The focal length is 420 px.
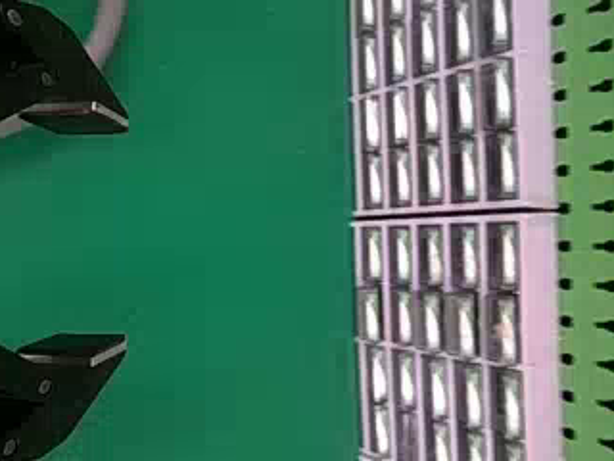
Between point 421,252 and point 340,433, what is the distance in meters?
0.261

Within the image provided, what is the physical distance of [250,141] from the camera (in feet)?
1.465

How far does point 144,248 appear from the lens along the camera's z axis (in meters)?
0.357

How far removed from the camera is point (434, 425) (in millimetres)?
500

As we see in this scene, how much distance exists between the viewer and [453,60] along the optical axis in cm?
48.2

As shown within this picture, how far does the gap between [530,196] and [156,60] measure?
0.404m

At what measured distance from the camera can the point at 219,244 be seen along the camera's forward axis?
414mm

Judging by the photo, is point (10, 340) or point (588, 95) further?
point (588, 95)

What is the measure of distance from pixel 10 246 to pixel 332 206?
13.96 inches

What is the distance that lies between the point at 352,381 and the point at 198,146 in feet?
1.207

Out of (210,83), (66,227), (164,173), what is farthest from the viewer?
(210,83)

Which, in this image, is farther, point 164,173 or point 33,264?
point 164,173

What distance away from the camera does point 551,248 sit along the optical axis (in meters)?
0.521

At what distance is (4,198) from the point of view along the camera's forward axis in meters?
0.285

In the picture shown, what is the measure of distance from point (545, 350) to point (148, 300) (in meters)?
0.450

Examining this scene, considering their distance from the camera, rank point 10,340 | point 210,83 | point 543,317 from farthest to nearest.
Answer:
1. point 543,317
2. point 210,83
3. point 10,340

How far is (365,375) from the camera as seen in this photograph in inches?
22.19

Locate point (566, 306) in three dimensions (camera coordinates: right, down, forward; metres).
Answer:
(0.341, 0.100, 0.538)

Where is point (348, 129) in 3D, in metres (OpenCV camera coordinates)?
(0.056, -0.138, 0.570)

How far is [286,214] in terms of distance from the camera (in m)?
0.483

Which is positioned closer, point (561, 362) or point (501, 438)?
point (501, 438)

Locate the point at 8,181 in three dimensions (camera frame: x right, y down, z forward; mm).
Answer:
(-208, -34, 287)

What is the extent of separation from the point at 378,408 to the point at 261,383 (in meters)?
0.193
